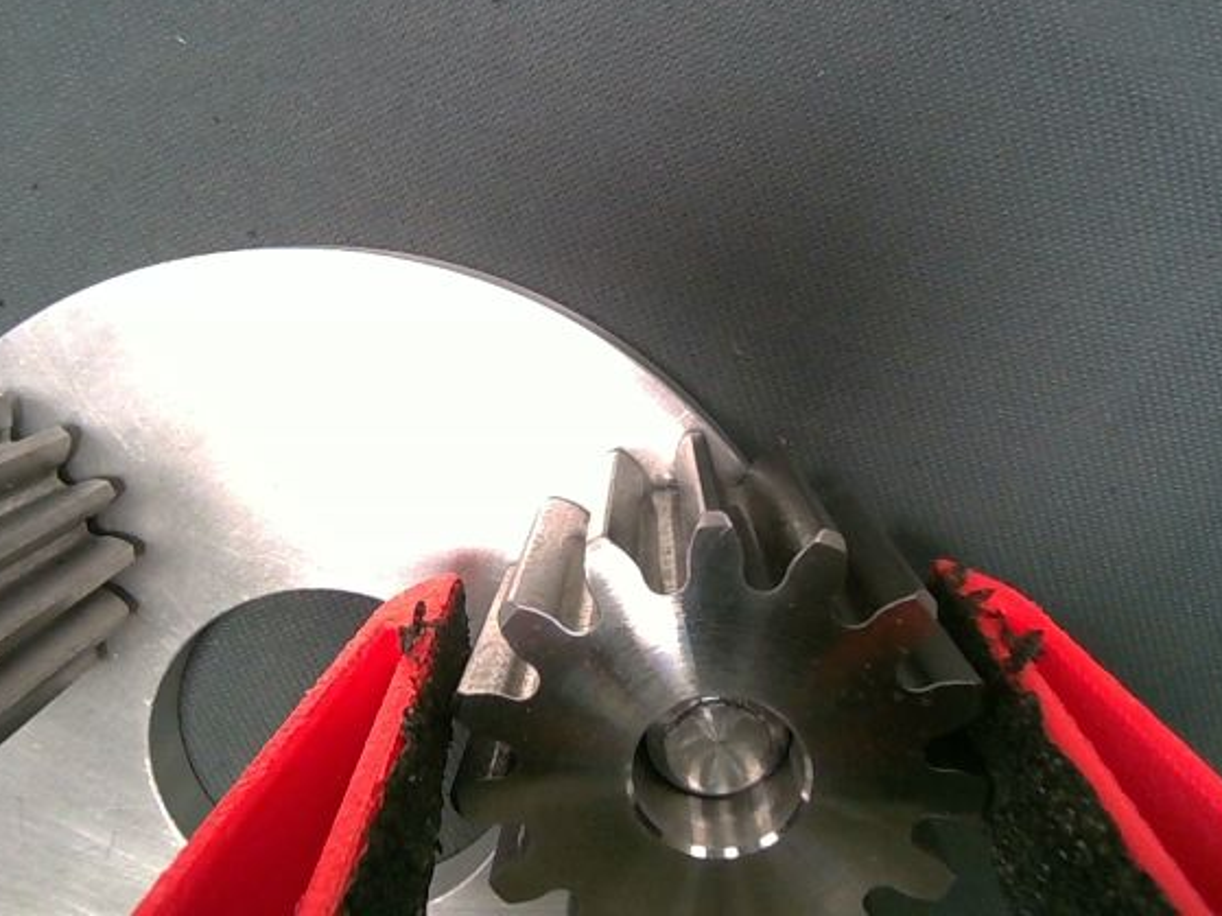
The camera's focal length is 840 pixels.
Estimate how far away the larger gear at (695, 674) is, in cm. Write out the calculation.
True size ≈ 4.5 cm
Opposite edges: (466, 674), (973, 674)
Size in the image = 973 − 466 = 507 px
Distance from the camera = focal length × true size ÷ size in the image = 840 × 4.5 ÷ 507 = 7.5 cm
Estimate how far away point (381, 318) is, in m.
0.101
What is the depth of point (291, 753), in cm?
6.6
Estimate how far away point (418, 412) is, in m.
0.103
